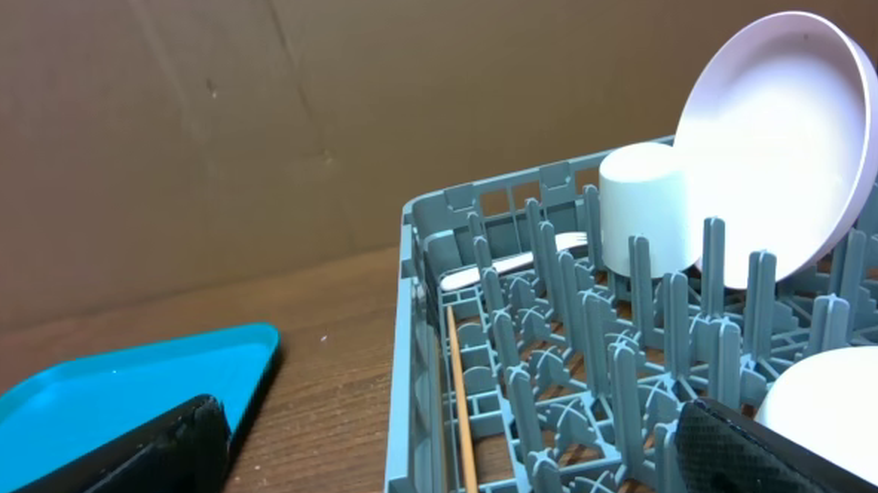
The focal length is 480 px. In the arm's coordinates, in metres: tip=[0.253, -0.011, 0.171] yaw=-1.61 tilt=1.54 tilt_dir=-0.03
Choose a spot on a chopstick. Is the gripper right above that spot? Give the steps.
Chopstick: at (450, 321)
Where the gripper would land: below the picture
Error right in the picture ≈ -0.041 m
Error up in the picture ≈ 0.279 m
Picture right, in the arm's axes = (cos(yaw), sin(yaw)) = (cos(-1.61), sin(-1.61)) = (-0.039, -0.999)
Picture up, in the arm's axes = (-sin(yaw), cos(yaw)) = (0.999, -0.039)
Move = error right · picture right + error up · picture up = -0.041 · (-0.039, -0.999) + 0.279 · (0.999, -0.039) = (0.280, 0.030) m
Target = tip + move = (0.253, -0.011) + (0.280, 0.030) = (0.533, 0.019) m
Length of the move = √(0.280² + 0.030²) = 0.282 m
Lined up (within 0.02 m)? 0.282 ≥ 0.02, so no
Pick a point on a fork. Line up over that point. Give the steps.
Fork: at (572, 239)
Where the gripper would land: below the picture
Error right in the picture ≈ 0.086 m
Error up in the picture ≈ 0.369 m
Picture right, in the arm's axes = (cos(yaw), sin(yaw)) = (cos(-1.61), sin(-1.61)) = (-0.039, -0.999)
Picture up, in the arm's axes = (-sin(yaw), cos(yaw)) = (0.999, -0.039)
Move = error right · picture right + error up · picture up = 0.086 · (-0.039, -0.999) + 0.369 · (0.999, -0.039) = (0.365, -0.100) m
Target = tip + move = (0.253, -0.011) + (0.365, -0.100) = (0.618, -0.111) m
Length of the move = √(0.365² + (-0.100)²) = 0.378 m
Lined up before moving (within 0.02 m)? 0.378 ≥ 0.02, so no
